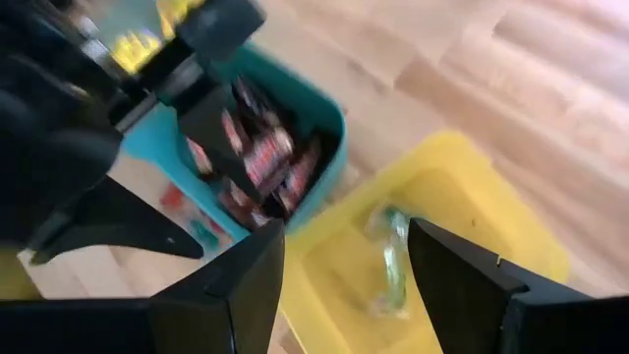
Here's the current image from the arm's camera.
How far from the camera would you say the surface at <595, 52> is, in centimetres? 27.5
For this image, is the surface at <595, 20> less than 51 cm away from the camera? Yes.
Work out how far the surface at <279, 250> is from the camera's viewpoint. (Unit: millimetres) 92
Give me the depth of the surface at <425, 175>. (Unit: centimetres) 29.6
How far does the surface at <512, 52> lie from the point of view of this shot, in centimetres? 29.3
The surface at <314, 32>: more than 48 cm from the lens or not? No.
